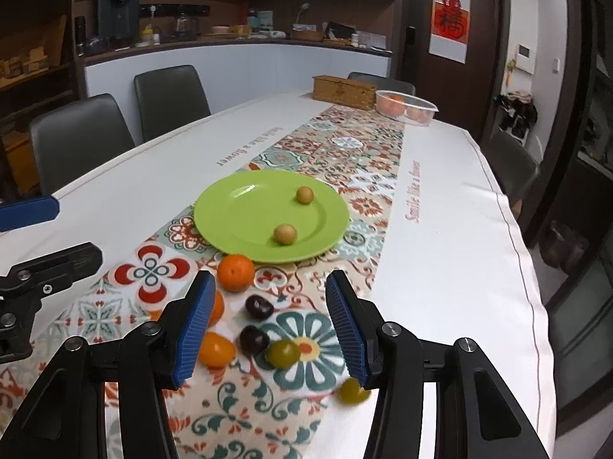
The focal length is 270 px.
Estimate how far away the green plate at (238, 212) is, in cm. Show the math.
Physical size ≈ 21.2 cm
Edge pixels: (194, 214), (348, 218)
Size in pixels = sqrt((348 - 194)^2 + (218 - 214)^2) = 154 px
Distance = focal length * physical size / size in pixels = 270 * 21.2 / 154 = 37.2 cm
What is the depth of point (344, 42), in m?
1.76
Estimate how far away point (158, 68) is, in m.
1.08
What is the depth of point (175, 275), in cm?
29.9
